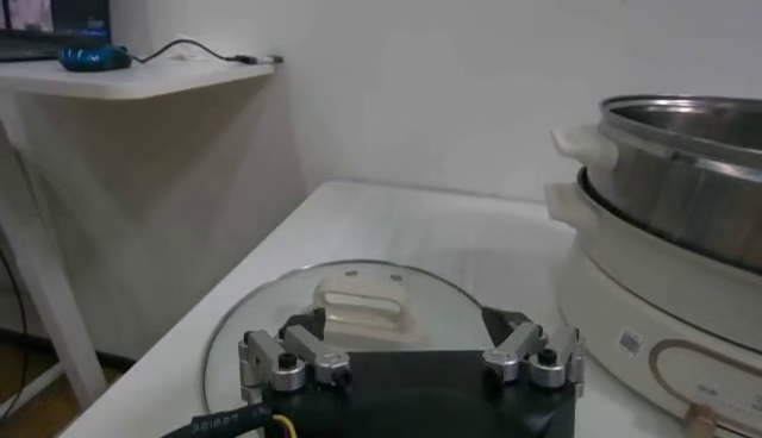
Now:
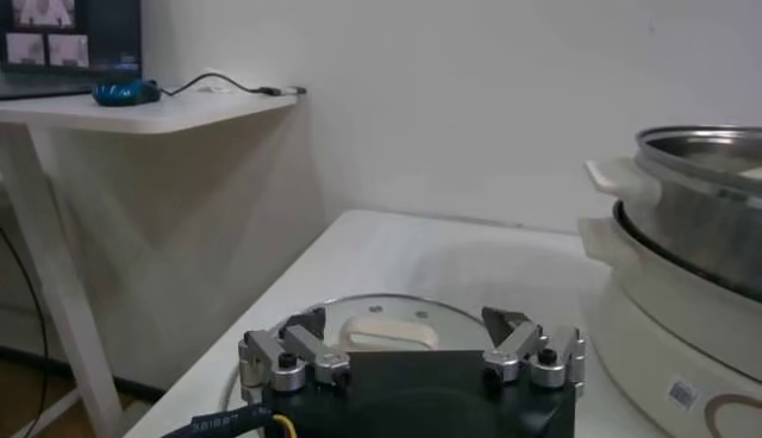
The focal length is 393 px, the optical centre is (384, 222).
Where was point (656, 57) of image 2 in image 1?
[628, 28]
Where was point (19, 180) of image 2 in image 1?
out of view
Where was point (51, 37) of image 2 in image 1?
[11, 1]
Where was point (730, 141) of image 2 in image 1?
[687, 109]
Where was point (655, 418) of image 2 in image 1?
[607, 366]
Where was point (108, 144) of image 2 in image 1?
[79, 114]
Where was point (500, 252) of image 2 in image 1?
[475, 221]
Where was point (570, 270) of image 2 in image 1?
[541, 237]
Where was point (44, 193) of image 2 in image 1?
[12, 164]
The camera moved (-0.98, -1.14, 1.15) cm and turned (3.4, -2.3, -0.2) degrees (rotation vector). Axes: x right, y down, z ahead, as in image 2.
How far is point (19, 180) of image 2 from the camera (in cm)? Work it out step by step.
Same point in image 1: out of view, so can't triangulate
Depth ≈ 76.5 cm
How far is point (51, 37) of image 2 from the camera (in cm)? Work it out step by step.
Same point in image 1: (11, 1)
Lens distortion: small
With the camera's turn undone = (11, 1) rotated by (-3.4, 2.3, 0.2) degrees = (51, 37)
Disparity in x = 51 − 51 = 0 px, too small to triangulate
Depth ≈ 78.7 cm
